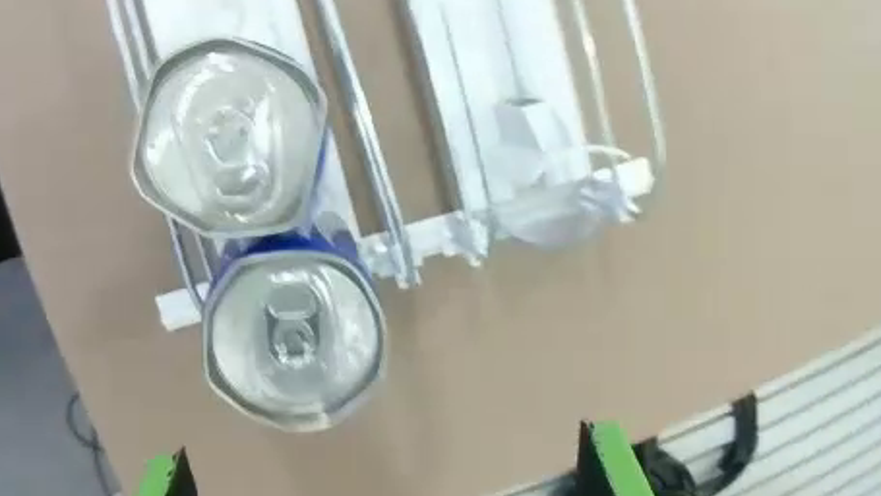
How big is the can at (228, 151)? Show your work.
True size ~ 5.0 cm
Edges: (211, 237), (250, 43)
Apparent size = sqrt((250 - 211)**2 + (237 - 43)**2) = 198 px
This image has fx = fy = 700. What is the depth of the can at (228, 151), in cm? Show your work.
Depth = focal length * true size / apparent size = 700 * 5.0 / 198 = 17.7 cm
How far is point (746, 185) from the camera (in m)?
0.346
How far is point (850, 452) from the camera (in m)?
0.575
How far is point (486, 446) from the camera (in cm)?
36.2
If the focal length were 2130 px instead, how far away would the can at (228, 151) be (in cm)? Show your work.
Depth = focal length * true size / apparent size = 2130 * 5.0 / 198 = 53.8 cm
